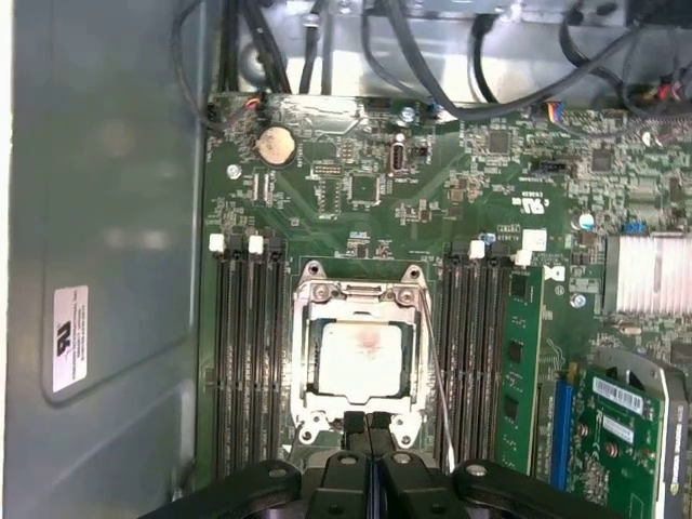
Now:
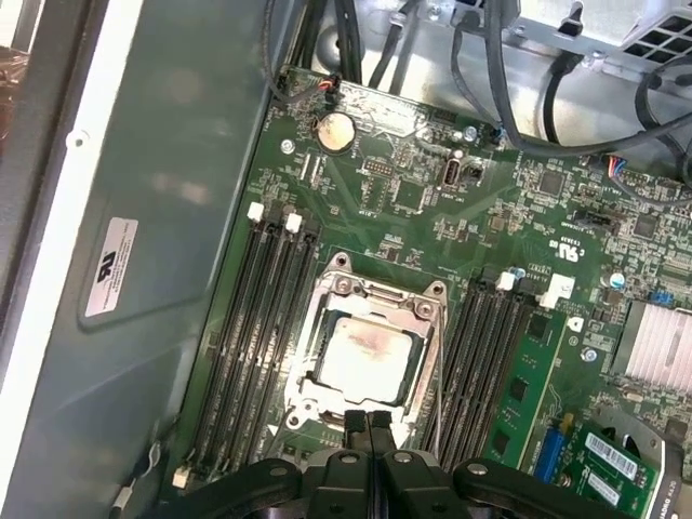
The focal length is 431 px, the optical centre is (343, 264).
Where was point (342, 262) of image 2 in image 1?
[314, 270]
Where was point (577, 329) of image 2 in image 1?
[561, 278]
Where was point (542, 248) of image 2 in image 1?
[506, 208]
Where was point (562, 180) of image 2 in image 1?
[509, 136]
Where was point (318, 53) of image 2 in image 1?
[242, 73]
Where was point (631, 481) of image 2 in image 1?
[641, 416]
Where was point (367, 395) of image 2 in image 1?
[371, 393]
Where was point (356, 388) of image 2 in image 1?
[359, 389]
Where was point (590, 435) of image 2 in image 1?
[595, 379]
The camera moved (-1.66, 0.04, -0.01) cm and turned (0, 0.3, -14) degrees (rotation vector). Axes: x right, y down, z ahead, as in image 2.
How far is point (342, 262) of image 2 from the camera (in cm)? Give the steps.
In image 1: (314, 270)
Lens distortion: small
With the camera's turn undone = (314, 270) rotated by (0, -0.3, 14) degrees = (311, 263)
Shift in x = 311 − 342 = -31 px
Pixels from centre = 311 − 343 = -32 px
Depth = (focal length × move right − pixels from centre × move ahead) / shift = (431 × (-1.66) − (-32) × (-0.01)) / (-31) = (-715.46 − 0.32) / (-31) = -715.78 / (-31) = 23.1 cm
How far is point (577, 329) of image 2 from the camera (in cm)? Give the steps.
In image 1: (561, 278)
Lens distortion: small
With the camera's turn undone = (561, 278) rotated by (0, -0.3, 14) degrees = (548, 330)
Shift in x = 548 − 577 = -29 px
Pixels from centre = 548 − 343 = 205 px
Depth = (focal length × move right − pixels from centre × move ahead) / shift = (431 × (-1.66) − 205 × (-0.01)) / (-29) = (-715.46 − (-2.05)) / (-29) = -713.41 / (-29) = 24.6 cm
